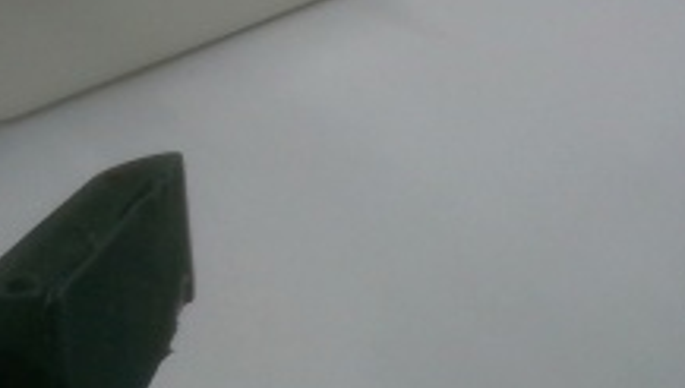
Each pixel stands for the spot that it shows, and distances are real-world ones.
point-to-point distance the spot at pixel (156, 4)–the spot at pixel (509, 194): 226 mm
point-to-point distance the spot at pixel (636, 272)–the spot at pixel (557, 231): 34 mm
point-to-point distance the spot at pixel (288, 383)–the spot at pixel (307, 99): 172 mm
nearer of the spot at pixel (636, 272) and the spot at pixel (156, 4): the spot at pixel (636, 272)
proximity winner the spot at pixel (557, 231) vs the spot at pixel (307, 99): the spot at pixel (557, 231)
